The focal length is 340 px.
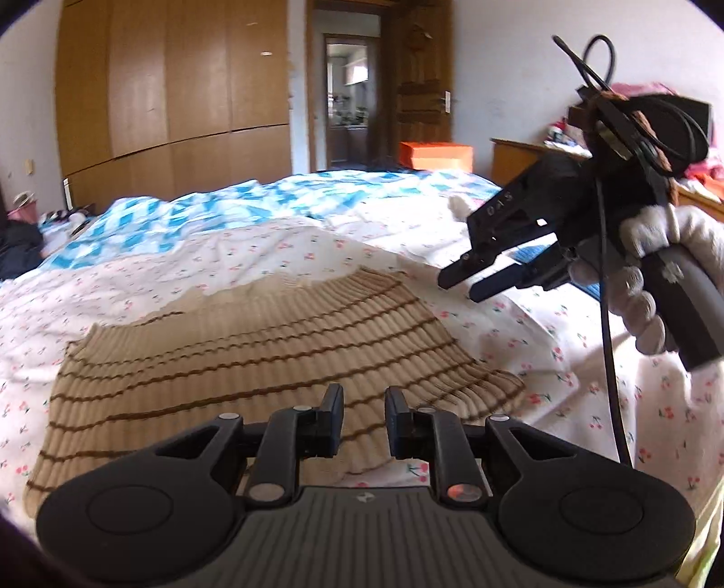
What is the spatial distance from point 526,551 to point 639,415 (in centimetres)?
26.4

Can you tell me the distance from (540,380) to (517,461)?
0.212 metres

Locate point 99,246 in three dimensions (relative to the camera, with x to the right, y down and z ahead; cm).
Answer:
(-62.7, -15.9, 60.5)

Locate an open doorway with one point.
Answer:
[346,99]

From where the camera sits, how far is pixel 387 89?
8.834 feet

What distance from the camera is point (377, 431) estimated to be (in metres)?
0.208

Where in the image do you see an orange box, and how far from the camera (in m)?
(434,156), 1.139 m

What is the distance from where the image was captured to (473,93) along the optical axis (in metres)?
1.969

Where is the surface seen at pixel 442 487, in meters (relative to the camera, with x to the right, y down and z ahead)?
(0.016, 0.036, 0.061)

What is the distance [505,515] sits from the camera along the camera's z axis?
5.0 cm

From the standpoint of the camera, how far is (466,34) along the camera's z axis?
1.765 meters

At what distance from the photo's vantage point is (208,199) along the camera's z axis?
3.143 feet

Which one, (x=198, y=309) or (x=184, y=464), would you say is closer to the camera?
(x=184, y=464)

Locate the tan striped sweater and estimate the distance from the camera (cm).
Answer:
[235,362], 25.6 cm

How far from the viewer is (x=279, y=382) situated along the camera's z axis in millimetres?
238

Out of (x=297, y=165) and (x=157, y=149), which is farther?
(x=297, y=165)

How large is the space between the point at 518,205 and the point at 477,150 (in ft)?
7.754

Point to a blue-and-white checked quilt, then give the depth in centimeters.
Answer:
[217, 213], 69.5 centimeters

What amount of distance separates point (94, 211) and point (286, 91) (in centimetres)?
142.0

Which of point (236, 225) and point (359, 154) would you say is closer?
point (236, 225)

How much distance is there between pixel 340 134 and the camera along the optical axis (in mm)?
4787
